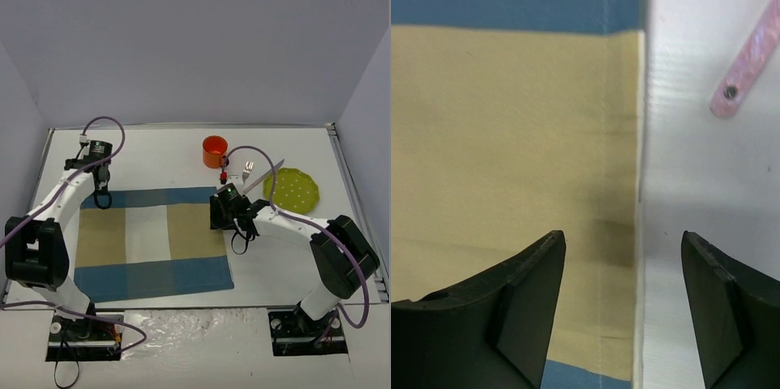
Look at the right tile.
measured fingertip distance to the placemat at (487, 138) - 9.7 cm.
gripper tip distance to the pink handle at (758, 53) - 11.0 cm.
